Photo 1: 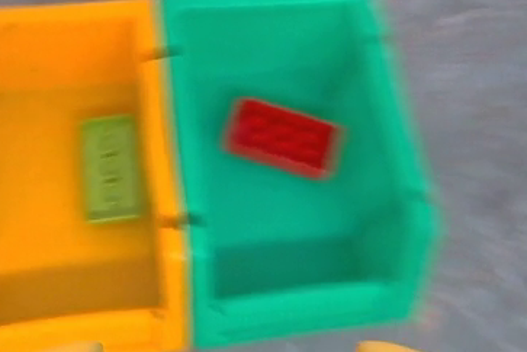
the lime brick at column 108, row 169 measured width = 3 cm
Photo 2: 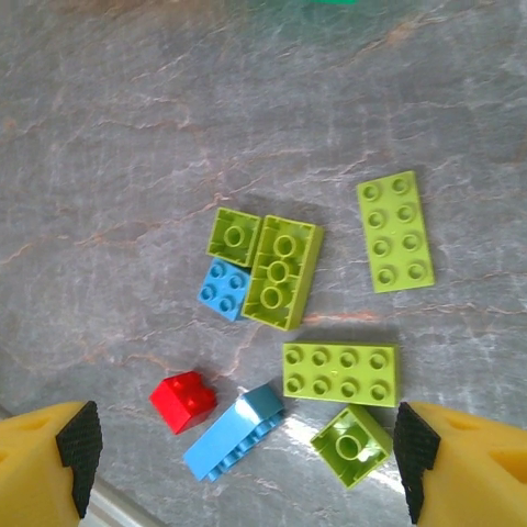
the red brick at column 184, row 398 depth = 28 cm
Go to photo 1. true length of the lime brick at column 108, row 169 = 7 cm
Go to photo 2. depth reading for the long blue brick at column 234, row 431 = 25 cm
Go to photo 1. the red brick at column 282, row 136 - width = 4 cm
